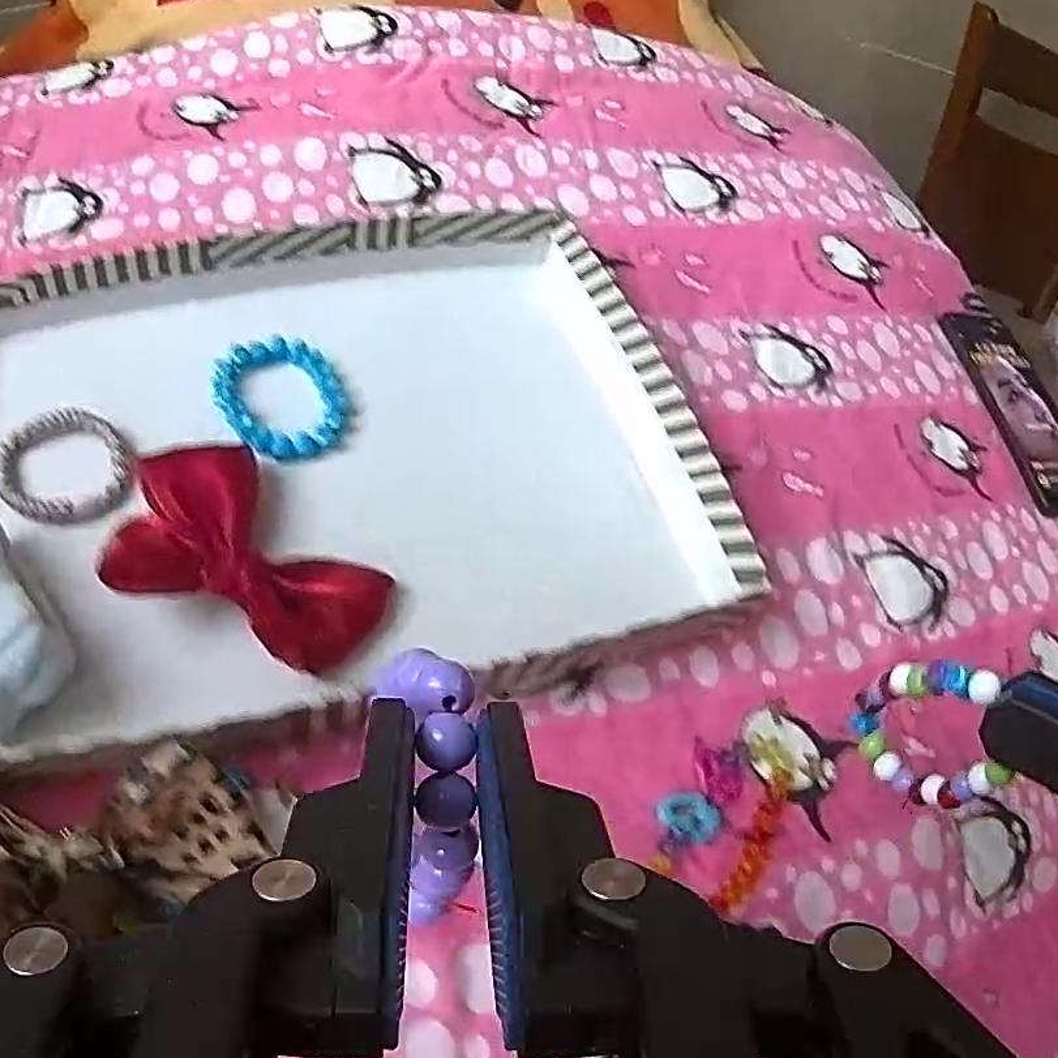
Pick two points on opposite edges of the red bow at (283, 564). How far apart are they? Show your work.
True size: about 9.7 cm
Opposite edges: (147, 505), (386, 608)
Apparent size = sqrt((386 - 147)^2 + (608 - 505)^2) = 260 px
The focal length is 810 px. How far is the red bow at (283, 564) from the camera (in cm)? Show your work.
Depth = focal length * true size / apparent size = 810 * 9.7 / 260 = 30.2 cm
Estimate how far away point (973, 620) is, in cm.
33.9
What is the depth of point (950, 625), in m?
0.335
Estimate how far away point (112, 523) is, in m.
0.306
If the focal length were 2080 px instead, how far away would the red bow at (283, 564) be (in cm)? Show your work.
Depth = focal length * true size / apparent size = 2080 * 9.7 / 260 = 77.6 cm
